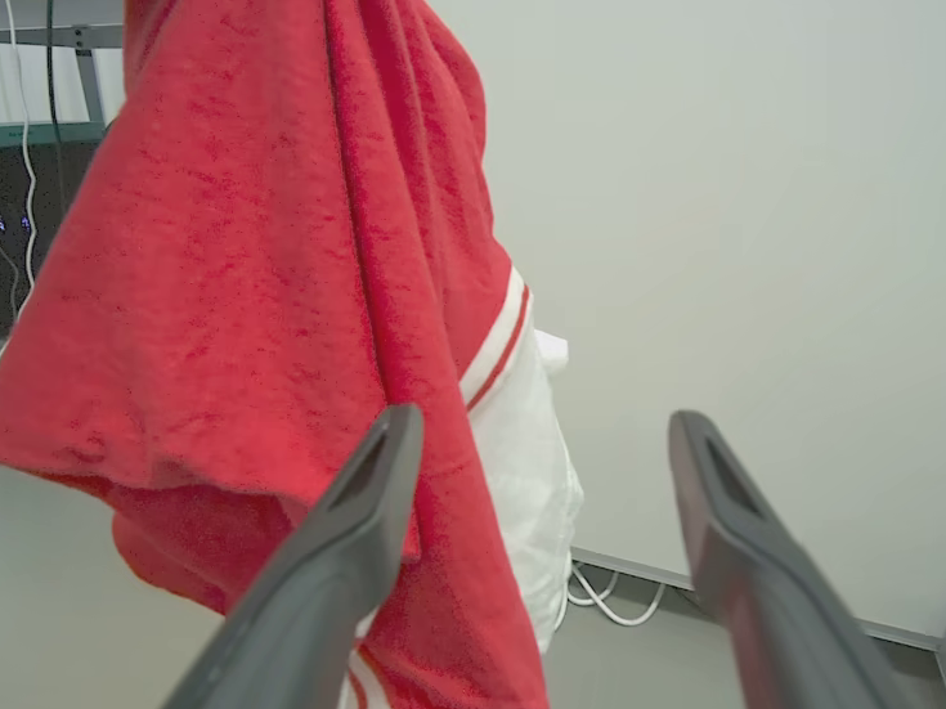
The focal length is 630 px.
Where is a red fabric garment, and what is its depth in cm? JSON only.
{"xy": [282, 291], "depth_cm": 13.3}
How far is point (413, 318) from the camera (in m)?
0.14
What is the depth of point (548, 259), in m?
0.68
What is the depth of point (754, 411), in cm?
66.4
